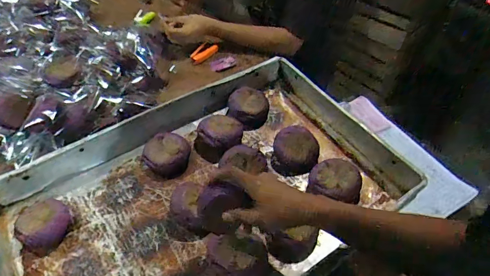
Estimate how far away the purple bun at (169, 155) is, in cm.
68.4
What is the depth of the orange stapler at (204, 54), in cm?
108.2
